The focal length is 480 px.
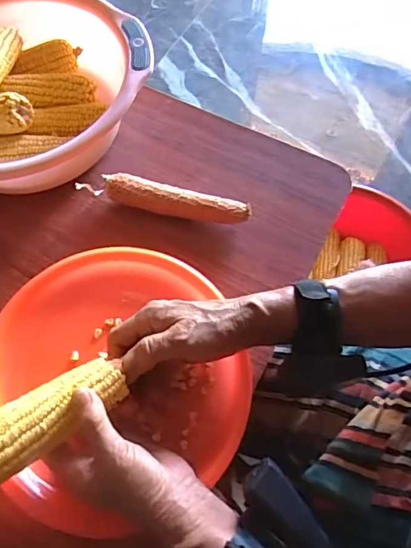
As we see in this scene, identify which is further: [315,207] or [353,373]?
[315,207]

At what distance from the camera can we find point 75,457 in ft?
1.266

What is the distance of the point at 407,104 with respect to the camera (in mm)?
1376

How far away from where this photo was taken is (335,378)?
43.4 cm

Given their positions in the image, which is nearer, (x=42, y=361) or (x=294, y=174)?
(x=42, y=361)

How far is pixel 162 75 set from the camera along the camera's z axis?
1.341 meters

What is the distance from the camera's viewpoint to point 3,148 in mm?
508

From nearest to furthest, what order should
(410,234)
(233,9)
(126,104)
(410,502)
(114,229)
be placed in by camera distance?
(410,502), (126,104), (114,229), (410,234), (233,9)

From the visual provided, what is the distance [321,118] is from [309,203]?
864 millimetres

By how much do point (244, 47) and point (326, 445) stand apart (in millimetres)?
1317

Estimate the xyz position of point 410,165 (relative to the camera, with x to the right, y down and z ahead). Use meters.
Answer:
(0.525, -0.285, 1.233)

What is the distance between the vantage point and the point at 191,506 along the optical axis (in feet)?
1.195

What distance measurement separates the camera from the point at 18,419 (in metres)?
0.357

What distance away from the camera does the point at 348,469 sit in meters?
0.456

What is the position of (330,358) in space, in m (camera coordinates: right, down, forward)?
(0.106, 0.069, 0.431)

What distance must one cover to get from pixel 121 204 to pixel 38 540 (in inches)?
12.45

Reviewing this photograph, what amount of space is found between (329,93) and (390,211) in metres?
0.464

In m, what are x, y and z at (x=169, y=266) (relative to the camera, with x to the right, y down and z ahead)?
(-0.038, -0.010, 0.489)

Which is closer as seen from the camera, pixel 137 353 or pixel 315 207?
pixel 137 353

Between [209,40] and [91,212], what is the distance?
115.4cm

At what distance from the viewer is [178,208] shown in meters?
0.520

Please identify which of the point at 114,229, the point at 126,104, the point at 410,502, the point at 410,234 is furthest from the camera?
the point at 410,234

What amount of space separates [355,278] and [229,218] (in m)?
0.143
